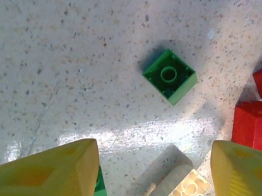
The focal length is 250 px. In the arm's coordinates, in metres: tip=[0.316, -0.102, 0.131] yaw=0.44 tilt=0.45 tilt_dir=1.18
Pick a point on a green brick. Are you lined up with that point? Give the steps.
Green brick: at (169, 76)
Spot straight below the gripper: (106, 80)
Gap right in the image ≈ 0.050 m
Gap up in the image ≈ 0.004 m
Image right, in the arm's axes = (cos(yaw), sin(yaw)) = (cos(0.44), sin(0.44)) = (0.905, 0.426)
Image up, in the arm's axes = (-sin(yaw), cos(yaw)) = (-0.426, 0.905)
Move = gap right × image right + gap up × image up = 0.050 × (0.905, 0.426) + 0.004 × (-0.426, 0.905) = (0.044, 0.025) m
New position = tip + move = (0.316, -0.102) + (0.044, 0.025) = (0.360, -0.077) m
Distance to move = √(0.044² + 0.025²) = 0.051 m
Lined up (within 0.02 m)? 0.051 ≥ 0.02, so no
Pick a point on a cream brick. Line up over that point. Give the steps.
Cream brick: at (179, 192)
Spot straight below the gripper: (106, 80)
Gap right in the image ≈ 0.060 m
Gap up in the image ≈ -0.105 m
Image right, in the arm's axes = (cos(yaw), sin(yaw)) = (cos(0.44), sin(0.44)) = (0.905, 0.426)
Image up, in the arm's axes = (-sin(yaw), cos(yaw)) = (-0.426, 0.905)
Move = gap right × image right + gap up × image up = 0.060 × (0.905, 0.426) + (-0.105) × (-0.426, 0.905) = (0.099, -0.069) m
New position = tip + move = (0.316, -0.102) + (0.099, -0.069) = (0.415, -0.171) m
Distance to move = √(0.099² + (-0.069)²) = 0.121 m
Lined up to begin with (within 0.02 m)? 0.121 ≥ 0.02, so no
